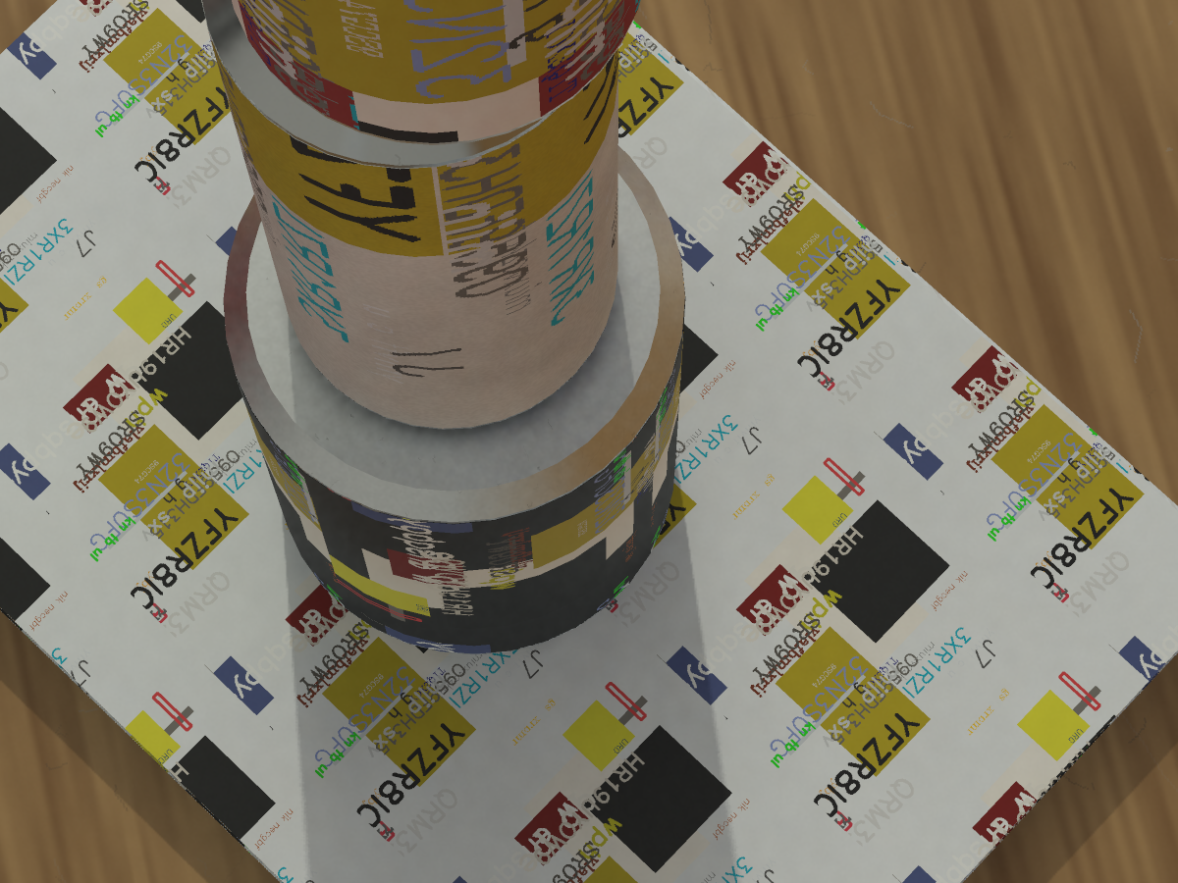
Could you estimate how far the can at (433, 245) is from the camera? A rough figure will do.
51 cm
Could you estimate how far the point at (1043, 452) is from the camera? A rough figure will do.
72 cm
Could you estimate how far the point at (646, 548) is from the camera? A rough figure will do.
70 cm
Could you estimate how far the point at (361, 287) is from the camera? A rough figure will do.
53 cm
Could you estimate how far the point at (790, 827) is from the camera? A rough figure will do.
70 cm
